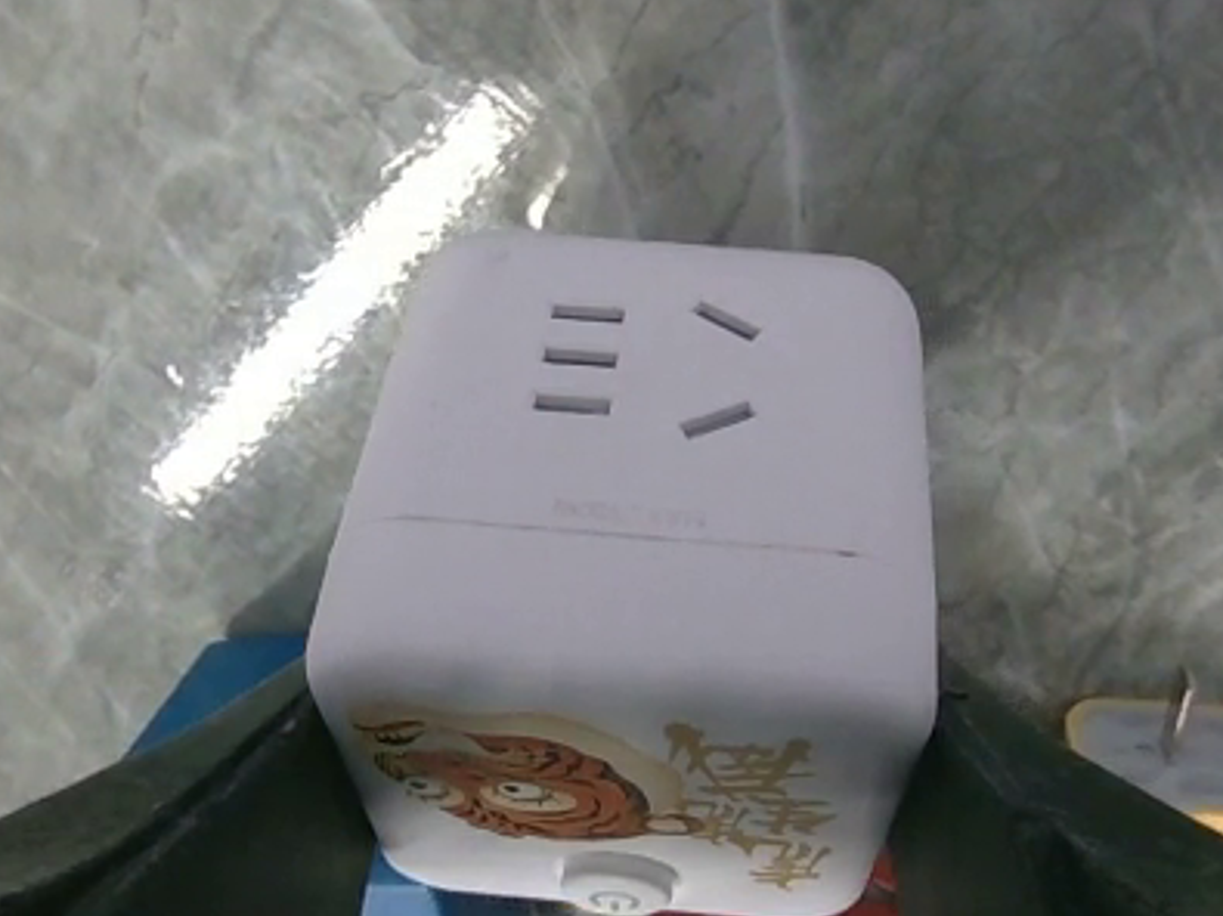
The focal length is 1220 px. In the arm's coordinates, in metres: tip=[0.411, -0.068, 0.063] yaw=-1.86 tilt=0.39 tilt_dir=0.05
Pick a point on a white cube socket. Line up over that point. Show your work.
White cube socket: pixel (626, 651)
Going straight down, the gripper lands at: (630, 658)
Offset right in the picture ≈ 0.006 m
Offset up in the picture ≈ 0.025 m
Picture right, in the arm's axes = (cos(yaw), sin(yaw)) = (cos(-1.86), sin(-1.86)) = (-0.285, -0.958)
Picture up, in the arm's axes = (-sin(yaw), cos(yaw)) = (0.958, -0.285)
Move = offset right · picture right + offset up · picture up = 0.006 · (-0.285, -0.958) + 0.025 · (0.958, -0.285) = (0.022, -0.013) m
New position = tip + move = (0.411, -0.068) + (0.022, -0.013) = (0.433, -0.081) m
Distance to move = √(0.022² + (-0.013)²) = 0.026 m
Lined up before the move (within 0.02 m)? 0.026 ≥ 0.02, so no
